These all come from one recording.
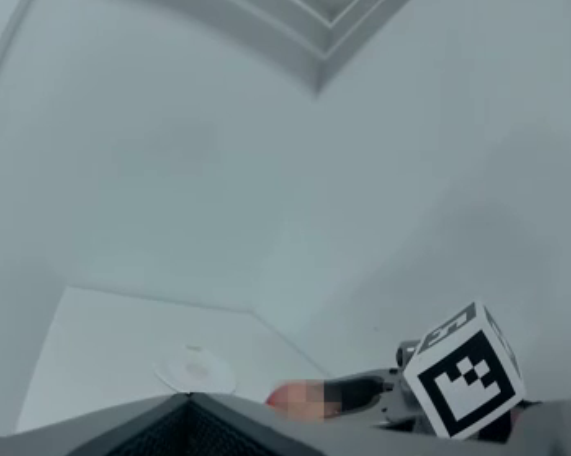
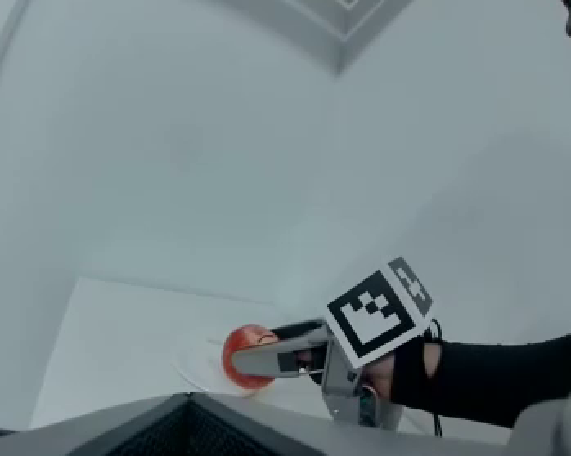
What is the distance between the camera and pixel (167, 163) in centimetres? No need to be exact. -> 57 cm
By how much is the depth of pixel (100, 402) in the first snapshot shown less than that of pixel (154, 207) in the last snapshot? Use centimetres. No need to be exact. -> 37 cm
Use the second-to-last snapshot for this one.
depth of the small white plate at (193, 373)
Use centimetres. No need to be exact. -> 34 cm
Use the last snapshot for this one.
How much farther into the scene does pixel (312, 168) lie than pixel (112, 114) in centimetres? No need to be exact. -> 37 cm
